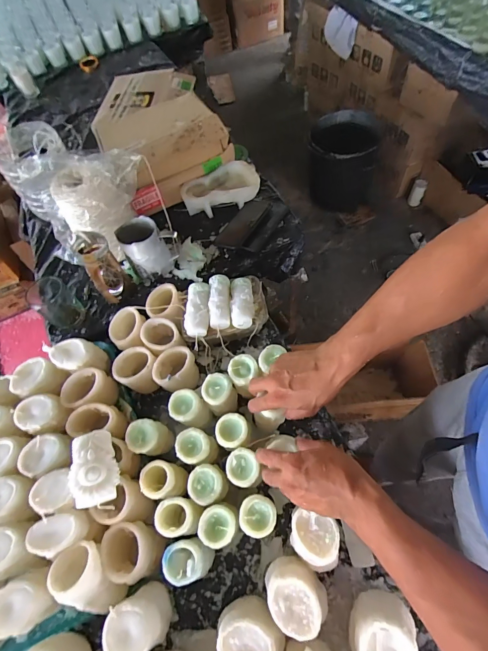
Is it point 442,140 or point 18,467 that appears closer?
point 18,467

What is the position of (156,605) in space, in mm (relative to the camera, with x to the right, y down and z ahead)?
(-115, 366, 440)

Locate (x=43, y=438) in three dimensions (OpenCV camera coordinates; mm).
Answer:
(-318, 179, 535)

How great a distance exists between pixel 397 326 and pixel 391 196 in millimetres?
1495

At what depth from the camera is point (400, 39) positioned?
3.950ft

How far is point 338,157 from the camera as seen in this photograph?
1.449 metres

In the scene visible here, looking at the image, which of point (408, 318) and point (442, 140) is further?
point (442, 140)

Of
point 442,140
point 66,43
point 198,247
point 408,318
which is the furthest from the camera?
point 442,140

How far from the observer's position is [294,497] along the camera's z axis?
0.413m

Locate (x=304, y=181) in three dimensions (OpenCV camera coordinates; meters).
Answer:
(0.305, -0.730, 1.701)

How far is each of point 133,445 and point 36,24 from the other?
1.564 metres

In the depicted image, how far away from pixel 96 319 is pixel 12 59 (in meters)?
1.120

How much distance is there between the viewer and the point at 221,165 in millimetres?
793

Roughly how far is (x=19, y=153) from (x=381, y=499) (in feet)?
3.289

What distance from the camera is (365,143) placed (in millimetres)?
1484

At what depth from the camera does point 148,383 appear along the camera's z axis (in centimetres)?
62.4

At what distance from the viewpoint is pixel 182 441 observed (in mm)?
511

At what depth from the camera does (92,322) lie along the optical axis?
0.704 m

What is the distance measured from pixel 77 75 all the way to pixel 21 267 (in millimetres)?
775

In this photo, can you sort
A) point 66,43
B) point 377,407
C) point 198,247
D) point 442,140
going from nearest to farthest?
point 198,247
point 377,407
point 66,43
point 442,140

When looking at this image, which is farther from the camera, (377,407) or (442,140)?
(442,140)

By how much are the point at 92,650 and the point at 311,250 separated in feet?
4.942

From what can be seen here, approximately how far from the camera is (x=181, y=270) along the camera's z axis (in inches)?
28.47
